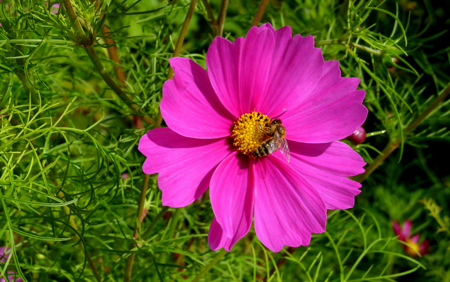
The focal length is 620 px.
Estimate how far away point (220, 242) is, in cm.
20.4
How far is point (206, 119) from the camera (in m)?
0.21
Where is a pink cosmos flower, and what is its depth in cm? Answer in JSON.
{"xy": [243, 124], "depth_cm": 22.3}
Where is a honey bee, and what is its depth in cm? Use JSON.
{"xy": [273, 141], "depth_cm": 21.8}
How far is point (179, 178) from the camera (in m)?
0.20
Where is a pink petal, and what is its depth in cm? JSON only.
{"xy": [285, 205], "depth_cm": 21.2}
